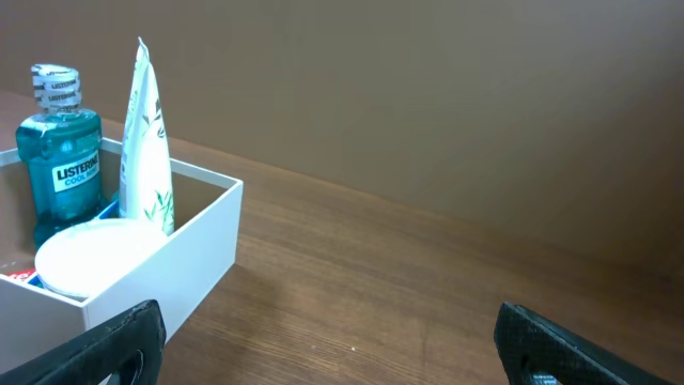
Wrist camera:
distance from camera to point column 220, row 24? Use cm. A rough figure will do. 55 centimetres.
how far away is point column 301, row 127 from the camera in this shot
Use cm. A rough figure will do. 61 centimetres.
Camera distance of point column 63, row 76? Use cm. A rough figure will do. 28 centimetres.
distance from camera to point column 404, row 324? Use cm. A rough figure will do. 36 centimetres.
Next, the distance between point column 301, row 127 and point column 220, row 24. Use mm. 209 millimetres.
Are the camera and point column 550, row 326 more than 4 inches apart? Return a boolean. False
